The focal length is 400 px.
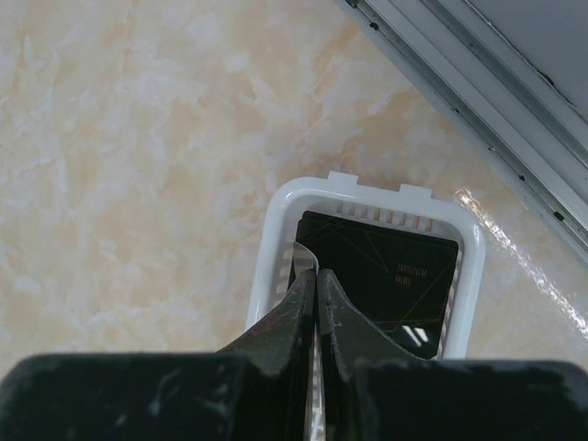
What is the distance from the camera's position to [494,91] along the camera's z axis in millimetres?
234

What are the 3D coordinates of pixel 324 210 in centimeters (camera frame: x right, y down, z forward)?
(1.7, -0.5, 21.0)

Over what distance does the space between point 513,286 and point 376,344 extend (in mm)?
160

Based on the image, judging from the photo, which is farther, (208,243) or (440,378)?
(208,243)

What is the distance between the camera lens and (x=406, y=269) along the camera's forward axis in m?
0.202

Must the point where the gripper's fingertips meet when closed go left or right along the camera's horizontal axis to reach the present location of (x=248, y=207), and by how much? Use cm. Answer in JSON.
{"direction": "left", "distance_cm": 3.7}

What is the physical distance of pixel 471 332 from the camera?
211mm

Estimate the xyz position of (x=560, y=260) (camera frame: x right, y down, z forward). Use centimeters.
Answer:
(14.0, 2.1, 19.5)

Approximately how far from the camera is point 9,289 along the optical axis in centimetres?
31.8

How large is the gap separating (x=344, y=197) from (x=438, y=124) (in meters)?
0.072

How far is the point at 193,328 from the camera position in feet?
0.878

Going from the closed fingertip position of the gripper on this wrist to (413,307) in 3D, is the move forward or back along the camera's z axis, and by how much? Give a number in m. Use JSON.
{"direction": "forward", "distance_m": 0.053}

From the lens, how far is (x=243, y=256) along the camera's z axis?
254 millimetres

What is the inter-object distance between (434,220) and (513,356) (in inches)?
3.53

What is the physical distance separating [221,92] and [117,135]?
83 mm

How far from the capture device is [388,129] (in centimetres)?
22.2

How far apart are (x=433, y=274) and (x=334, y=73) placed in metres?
0.127

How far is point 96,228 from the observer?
290 millimetres

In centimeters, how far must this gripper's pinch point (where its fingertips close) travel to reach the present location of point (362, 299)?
7.1

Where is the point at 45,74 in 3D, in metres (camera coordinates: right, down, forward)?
(-0.177, -0.104, 0.299)

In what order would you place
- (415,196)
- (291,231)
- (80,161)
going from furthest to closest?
(80,161), (291,231), (415,196)

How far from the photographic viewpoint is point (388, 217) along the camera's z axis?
0.201 metres

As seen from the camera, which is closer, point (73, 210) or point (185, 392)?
point (185, 392)

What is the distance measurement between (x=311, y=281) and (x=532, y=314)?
0.144 metres

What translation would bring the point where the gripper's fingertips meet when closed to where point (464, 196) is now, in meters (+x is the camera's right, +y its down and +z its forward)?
(0.084, -0.035, 0.061)

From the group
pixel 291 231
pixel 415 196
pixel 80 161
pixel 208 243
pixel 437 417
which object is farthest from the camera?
pixel 80 161
